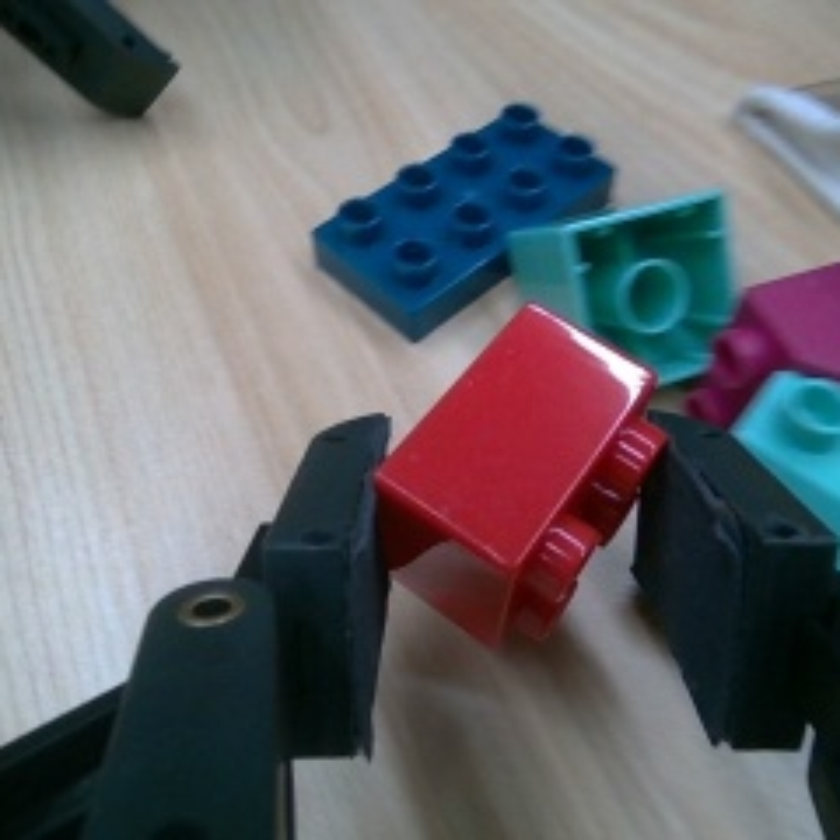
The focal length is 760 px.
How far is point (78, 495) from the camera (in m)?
0.132
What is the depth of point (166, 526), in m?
0.129
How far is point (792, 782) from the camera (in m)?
0.109
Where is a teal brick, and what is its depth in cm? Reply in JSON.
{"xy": [628, 271], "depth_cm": 13.3}
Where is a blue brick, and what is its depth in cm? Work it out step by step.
Pixel: (411, 243)
Edge pixels: (426, 161), (506, 271)
Apparent span = sqrt((506 - 426)**2 + (271 - 161)**2) = 136 px
Physical span ~ 2.9 cm
Depth = focal length * physical span / apparent span = 760 * 2.9 / 136 = 16.2 cm
